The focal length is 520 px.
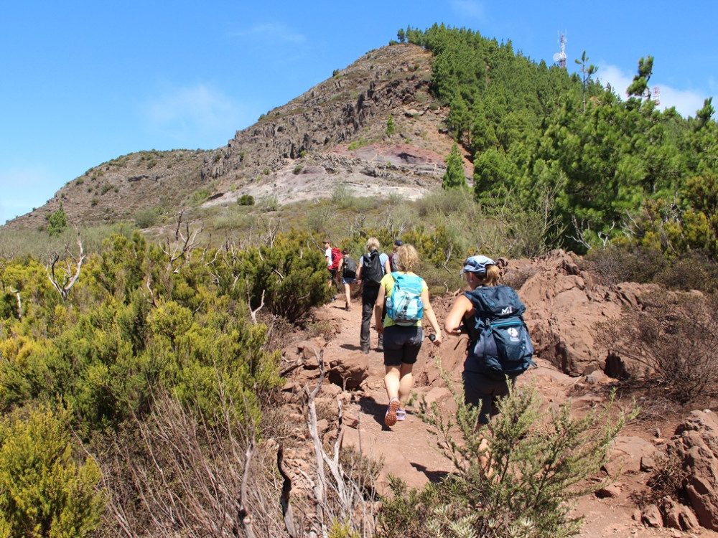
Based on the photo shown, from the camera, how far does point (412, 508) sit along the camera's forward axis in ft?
8.01

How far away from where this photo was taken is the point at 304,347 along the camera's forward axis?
5.81 meters

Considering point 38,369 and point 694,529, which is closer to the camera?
point 694,529

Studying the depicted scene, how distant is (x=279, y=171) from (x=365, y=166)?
1028cm

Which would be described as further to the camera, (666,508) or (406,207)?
(406,207)

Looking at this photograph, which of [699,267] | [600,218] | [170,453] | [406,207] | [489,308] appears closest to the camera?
[170,453]

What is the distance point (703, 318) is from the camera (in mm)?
4613

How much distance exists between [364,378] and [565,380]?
213 cm

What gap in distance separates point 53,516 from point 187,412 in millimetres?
1031

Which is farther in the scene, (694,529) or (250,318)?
(250,318)

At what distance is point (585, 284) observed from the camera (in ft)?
26.2

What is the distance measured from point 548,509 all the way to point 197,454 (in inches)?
64.0

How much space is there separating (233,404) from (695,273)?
6731mm

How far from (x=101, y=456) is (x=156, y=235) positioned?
32064mm

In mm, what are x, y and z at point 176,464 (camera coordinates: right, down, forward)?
(-808, 869, 2293)

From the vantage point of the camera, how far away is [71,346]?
12.2 ft

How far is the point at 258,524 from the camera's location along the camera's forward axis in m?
2.12

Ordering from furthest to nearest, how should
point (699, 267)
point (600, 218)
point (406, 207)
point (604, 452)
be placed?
point (406, 207) → point (600, 218) → point (699, 267) → point (604, 452)

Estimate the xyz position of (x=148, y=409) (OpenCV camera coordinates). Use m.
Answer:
(-1.43, 0.95, 3.50)

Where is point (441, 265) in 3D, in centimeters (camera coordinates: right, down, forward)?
(217, -8, 1354)

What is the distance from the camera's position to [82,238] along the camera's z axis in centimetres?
2294

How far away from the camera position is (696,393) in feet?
13.5

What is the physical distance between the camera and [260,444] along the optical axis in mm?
3096
